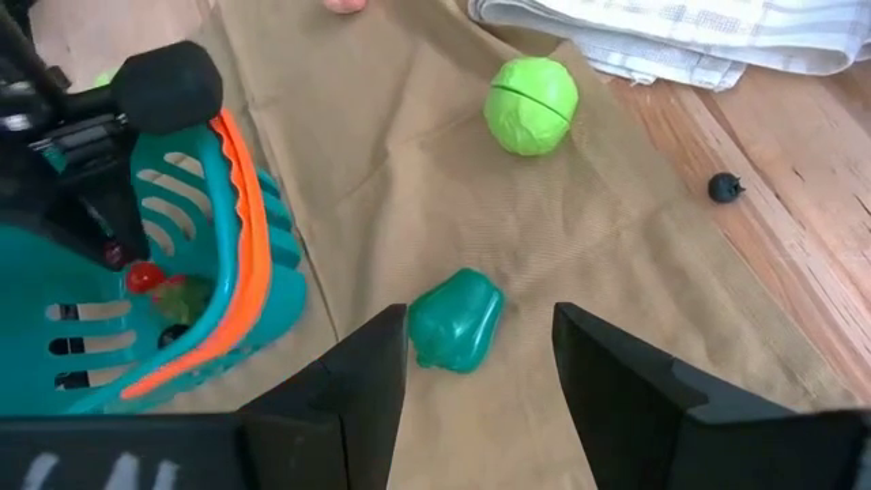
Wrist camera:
To grasp the light green ball @ (x=531, y=104), what opening width is needed?
4.6 cm
How far into the scene is the white cloth, counting from the camera?
22.8 cm
Compute the norm of the vector from the white cloth @ (x=687, y=41) to the light green ball @ (x=531, y=104).
8.7 cm
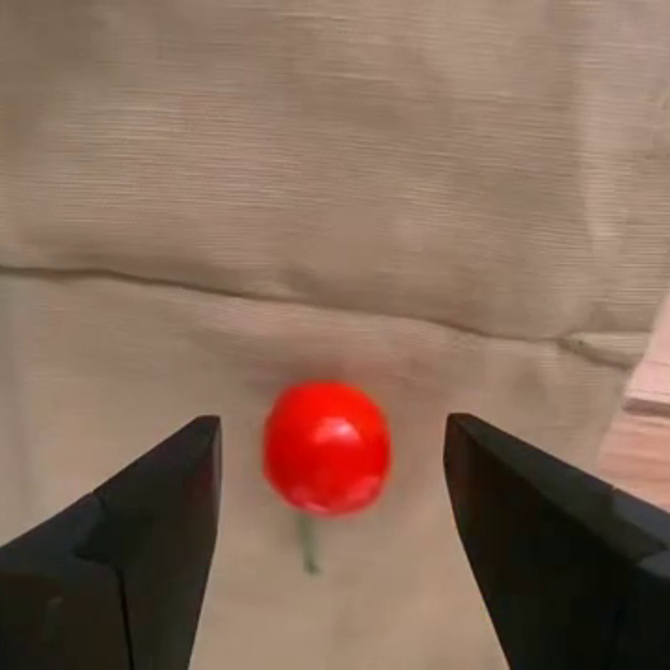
To grasp the small red berry, what opening width is needed?
2.3 cm
How far into the scene is the small red berry, counting from the camera?
10.6 cm
Compute the norm of the vector from the tan cloth @ (x=67, y=216) to the small red berry @ (x=328, y=445).
6.2 cm
